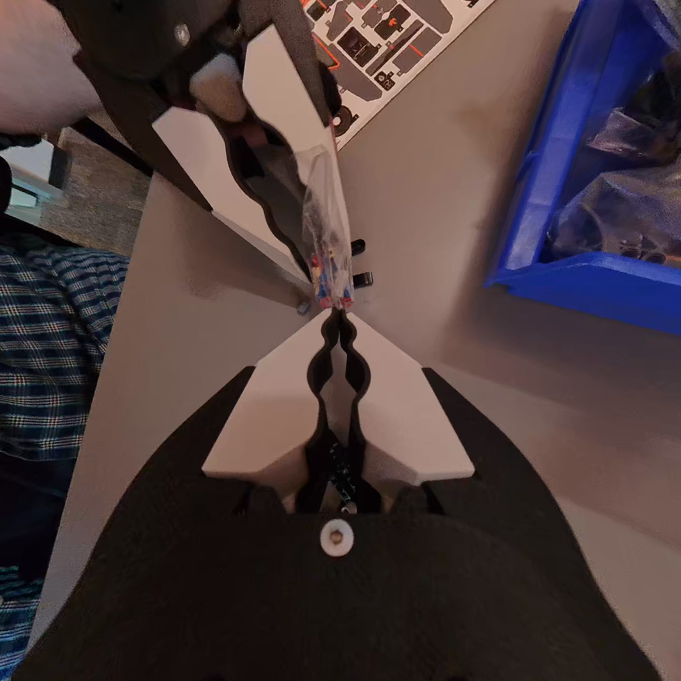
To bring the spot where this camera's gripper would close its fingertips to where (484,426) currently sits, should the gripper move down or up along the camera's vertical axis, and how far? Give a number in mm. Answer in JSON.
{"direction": "down", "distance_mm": 37}

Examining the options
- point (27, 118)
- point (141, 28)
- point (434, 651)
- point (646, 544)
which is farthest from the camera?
point (27, 118)

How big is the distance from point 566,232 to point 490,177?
8.0 cm

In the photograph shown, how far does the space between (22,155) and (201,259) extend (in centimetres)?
170.9

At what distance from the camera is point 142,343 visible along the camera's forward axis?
0.250 meters

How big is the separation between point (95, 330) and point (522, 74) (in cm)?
46.0

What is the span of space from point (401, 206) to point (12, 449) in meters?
0.368

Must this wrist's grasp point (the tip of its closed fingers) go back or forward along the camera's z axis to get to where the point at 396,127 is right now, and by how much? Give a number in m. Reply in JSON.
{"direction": "forward", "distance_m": 0.052}

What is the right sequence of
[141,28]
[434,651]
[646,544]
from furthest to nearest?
[646,544] → [141,28] → [434,651]

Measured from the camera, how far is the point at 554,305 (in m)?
0.176

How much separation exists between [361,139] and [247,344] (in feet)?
0.578

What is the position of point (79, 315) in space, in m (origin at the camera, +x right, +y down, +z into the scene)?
(-0.302, -0.029, 0.331)

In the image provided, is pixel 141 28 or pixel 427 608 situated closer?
pixel 427 608

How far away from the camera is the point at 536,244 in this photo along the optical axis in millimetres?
134

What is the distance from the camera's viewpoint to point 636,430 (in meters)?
0.163

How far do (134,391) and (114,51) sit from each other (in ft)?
0.747

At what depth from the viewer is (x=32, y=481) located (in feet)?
0.848

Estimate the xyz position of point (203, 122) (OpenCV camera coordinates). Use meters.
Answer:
(-0.062, -0.099, 0.130)

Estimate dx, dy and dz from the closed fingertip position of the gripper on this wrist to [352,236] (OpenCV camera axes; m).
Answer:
(0.008, -0.061, 0.056)

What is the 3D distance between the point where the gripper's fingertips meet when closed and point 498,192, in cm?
13.6

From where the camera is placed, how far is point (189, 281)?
242mm

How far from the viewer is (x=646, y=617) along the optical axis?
0.158 m

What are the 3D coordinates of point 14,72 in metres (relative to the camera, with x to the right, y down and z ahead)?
(-0.239, -0.196, 0.209)

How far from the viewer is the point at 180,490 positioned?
60 mm

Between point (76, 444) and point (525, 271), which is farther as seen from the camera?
point (76, 444)

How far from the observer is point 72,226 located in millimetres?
1300
